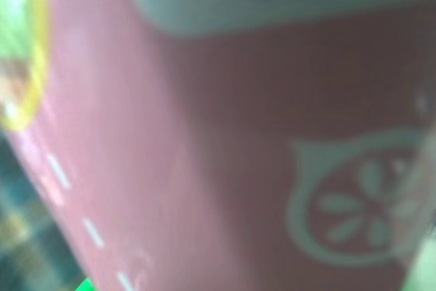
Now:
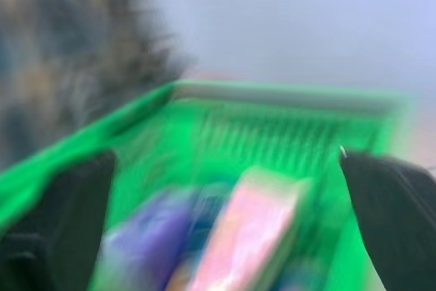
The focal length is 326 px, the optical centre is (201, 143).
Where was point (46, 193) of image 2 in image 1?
on the gripper
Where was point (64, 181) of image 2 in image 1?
on the gripper
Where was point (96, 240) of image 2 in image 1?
on the gripper
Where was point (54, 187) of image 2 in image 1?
on the gripper
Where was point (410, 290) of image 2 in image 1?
on the gripper
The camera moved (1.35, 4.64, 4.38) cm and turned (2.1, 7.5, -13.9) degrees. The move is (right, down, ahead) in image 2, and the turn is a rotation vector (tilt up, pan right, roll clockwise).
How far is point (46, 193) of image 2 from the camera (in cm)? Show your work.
In image 1: it moves with the camera, so can't triangulate
Estimated depth ~ 7.2 cm
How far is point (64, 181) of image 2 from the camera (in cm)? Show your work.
In image 1: it moves with the camera, so can't triangulate
Estimated depth ~ 7.5 cm
